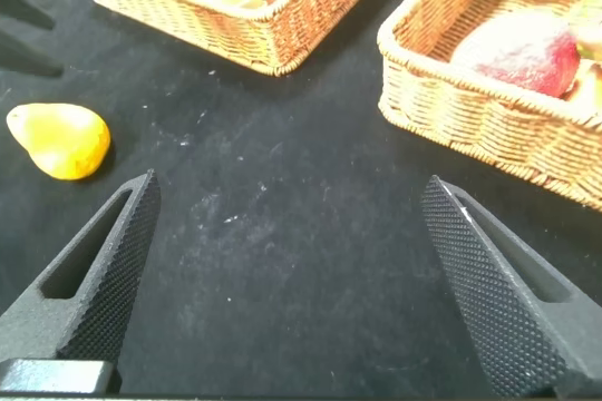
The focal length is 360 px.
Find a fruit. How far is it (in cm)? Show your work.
Pixel: (61, 133)
Edges: (58, 104), (58, 178)
Size in the image = 178 − 104 = 74 px
Physical size ≈ 6.9 cm
Distance = focal length × physical size ÷ size in the image = 360 × 6.9 ÷ 74 = 33.6 cm
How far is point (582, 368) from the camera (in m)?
0.065
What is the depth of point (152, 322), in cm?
26.9
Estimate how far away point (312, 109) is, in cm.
32.2
